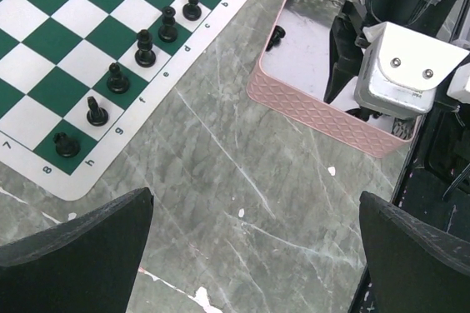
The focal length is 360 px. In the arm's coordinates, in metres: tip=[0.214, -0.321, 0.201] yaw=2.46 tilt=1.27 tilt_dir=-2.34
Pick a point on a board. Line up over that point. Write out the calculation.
Board: at (0, 47)
Spot straight below the gripper: (203, 250)
Gap right in the image ≈ -0.193 m
Gap up in the image ≈ 0.167 m
Image right, in the arm's axes = (cos(yaw), sin(yaw)) = (cos(2.46), sin(2.46)) = (-0.777, 0.630)
Image up, in the arm's axes = (-sin(yaw), cos(yaw)) = (-0.630, -0.777)
Move = gap right * image right + gap up * image up = -0.193 * (-0.777, 0.630) + 0.167 * (-0.630, -0.777) = (0.045, -0.251) m
Goal = tip + move = (0.214, -0.321) + (0.045, -0.251) = (0.259, -0.572) m
Length of the move = sqrt(0.045^2 + (-0.251)^2) = 0.255 m
Lined up to begin with (within 0.02 m)? 0.255 >= 0.02, so no
